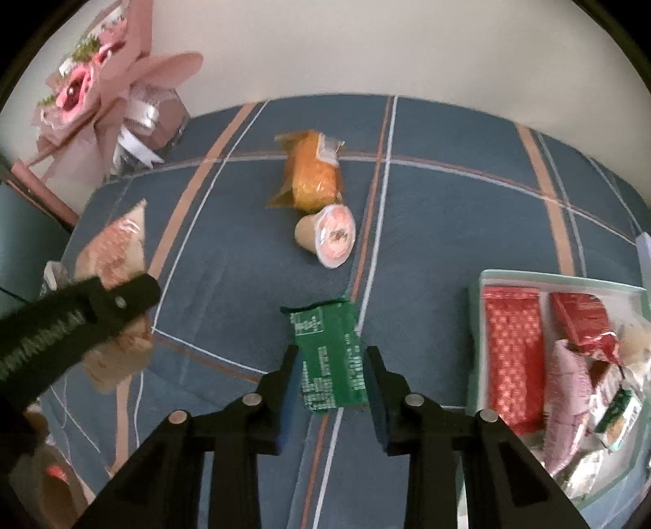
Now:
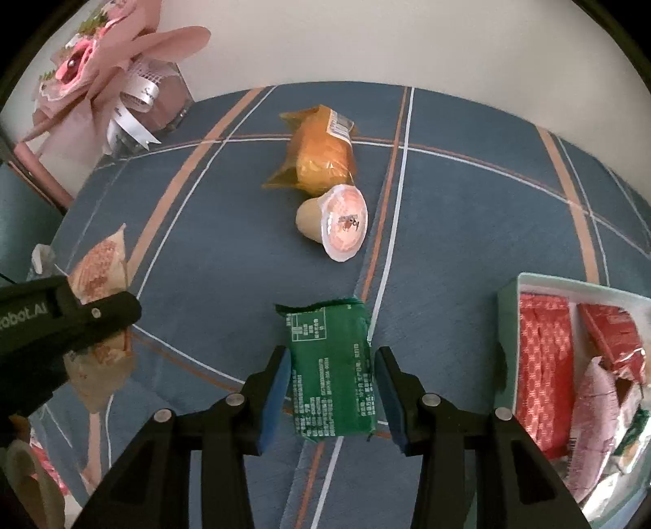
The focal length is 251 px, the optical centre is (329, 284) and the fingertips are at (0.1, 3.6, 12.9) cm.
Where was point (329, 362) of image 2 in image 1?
[326, 350]
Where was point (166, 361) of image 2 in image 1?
[190, 360]
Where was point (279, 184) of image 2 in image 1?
[279, 205]
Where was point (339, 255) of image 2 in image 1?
[331, 262]
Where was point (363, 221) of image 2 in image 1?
[350, 232]
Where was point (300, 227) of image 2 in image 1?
[298, 240]
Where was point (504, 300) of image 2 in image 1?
[473, 293]
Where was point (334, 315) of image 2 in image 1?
[328, 312]
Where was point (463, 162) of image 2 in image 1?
[441, 170]
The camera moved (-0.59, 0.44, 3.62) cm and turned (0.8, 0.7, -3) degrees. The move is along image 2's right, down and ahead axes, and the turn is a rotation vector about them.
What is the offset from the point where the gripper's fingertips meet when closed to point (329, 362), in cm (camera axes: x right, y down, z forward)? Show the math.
Same point in image 1: (326, 350)
Lens distortion: too large to triangulate
Depth ≈ 12.7 cm
Right of the camera ≈ 0.0 cm
Down from the camera ≈ 4.1 cm
Offset = (right, down, depth) - fingertips = (0.0, 4.1, 12.7) - (0.1, 3.6, 12.9) = (-0.1, 0.5, -0.2) cm
Is that point where the fingertips would close? yes
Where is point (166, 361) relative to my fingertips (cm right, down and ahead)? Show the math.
Same point in image 1: (190, 360)
Lens distortion: too large to triangulate
Depth ≈ 16.6 cm
Right of the camera ≈ -13.3 cm
Down from the camera ≈ 6.2 cm
Offset = (right, down, depth) - fingertips = (-13.3, 6.2, 16.6) - (0.1, 3.6, 12.9) = (-13.4, 2.6, 3.7) cm
Is that point where the fingertips would close? no
